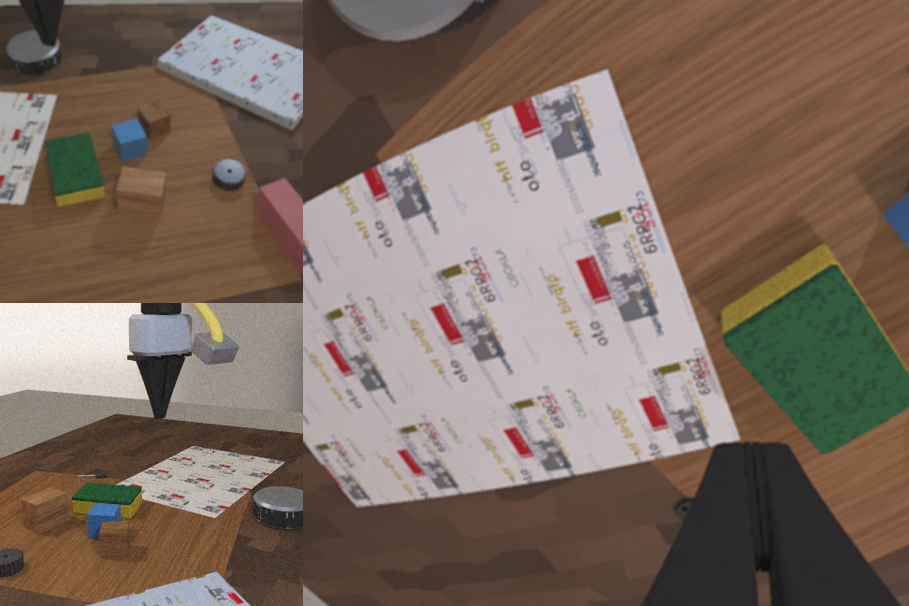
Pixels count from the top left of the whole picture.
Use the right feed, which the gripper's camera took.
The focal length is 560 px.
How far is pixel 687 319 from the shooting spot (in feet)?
0.897

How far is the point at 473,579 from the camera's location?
42.1 cm

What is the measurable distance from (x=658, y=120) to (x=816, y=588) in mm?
196

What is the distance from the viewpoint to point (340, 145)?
0.253 m

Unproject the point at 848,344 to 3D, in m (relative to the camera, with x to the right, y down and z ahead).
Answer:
(0.109, 0.019, 0.237)

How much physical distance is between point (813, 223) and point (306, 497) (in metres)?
0.427

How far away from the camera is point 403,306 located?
293 millimetres

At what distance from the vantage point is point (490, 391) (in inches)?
12.32

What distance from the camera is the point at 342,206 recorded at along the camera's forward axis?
0.269 m

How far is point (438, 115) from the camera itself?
240 mm

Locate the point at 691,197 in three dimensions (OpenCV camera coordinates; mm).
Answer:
(37, -47, 243)

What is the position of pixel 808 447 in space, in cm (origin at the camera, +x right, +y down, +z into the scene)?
(11.6, 8.5, 30.6)

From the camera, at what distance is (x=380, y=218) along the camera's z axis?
0.269 metres

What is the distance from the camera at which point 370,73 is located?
0.768ft
